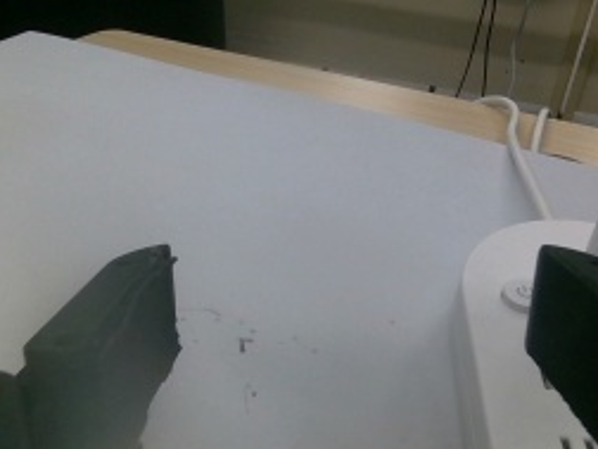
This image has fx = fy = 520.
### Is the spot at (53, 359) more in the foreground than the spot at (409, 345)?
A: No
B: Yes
B

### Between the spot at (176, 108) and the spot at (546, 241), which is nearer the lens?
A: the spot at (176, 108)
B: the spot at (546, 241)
B

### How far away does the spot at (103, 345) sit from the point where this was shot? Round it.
3 in

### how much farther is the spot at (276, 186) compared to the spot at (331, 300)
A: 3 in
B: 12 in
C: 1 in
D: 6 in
A

